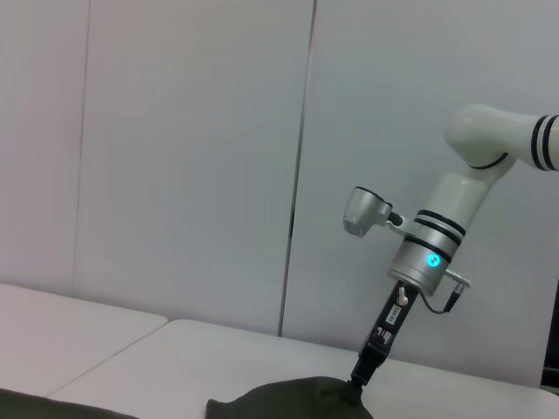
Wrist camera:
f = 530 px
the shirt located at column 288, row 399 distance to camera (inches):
23.9
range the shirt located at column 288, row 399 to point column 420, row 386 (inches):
8.6
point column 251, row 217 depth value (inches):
34.1
